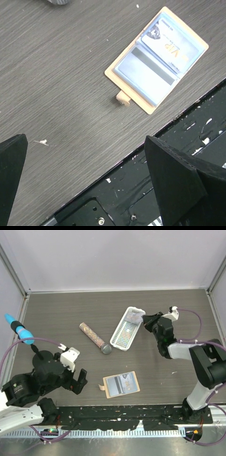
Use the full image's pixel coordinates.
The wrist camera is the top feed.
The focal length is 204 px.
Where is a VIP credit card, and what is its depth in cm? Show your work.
Pixel: (172, 42)
Opposite edges: (151, 24), (193, 63)
Apparent size = √((193 − 151)² + (63 − 24)²) = 57 px
Actual size ≈ 9.5 cm
Depth = focal length × actual size ÷ apparent size = 204 × 9.5 ÷ 57 = 34.0 cm
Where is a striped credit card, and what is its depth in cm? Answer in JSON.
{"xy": [146, 70], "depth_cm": 33.2}
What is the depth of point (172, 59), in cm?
33.4
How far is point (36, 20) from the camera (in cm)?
33.1
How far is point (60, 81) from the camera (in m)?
0.33
